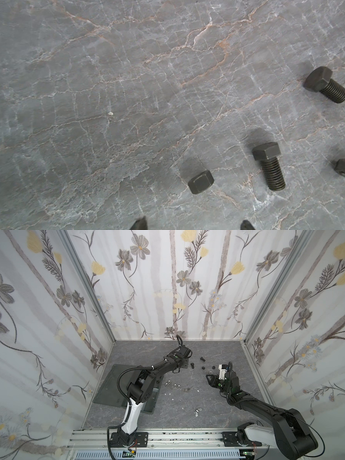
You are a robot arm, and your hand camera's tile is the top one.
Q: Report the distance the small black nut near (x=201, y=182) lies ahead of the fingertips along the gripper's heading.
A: Roughly 6.4 centimetres ahead of the tips.
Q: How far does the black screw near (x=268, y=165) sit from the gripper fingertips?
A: approx 10.0 centimetres
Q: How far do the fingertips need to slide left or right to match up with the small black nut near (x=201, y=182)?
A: Roughly 0.9 centimetres right for the small black nut near (x=201, y=182).
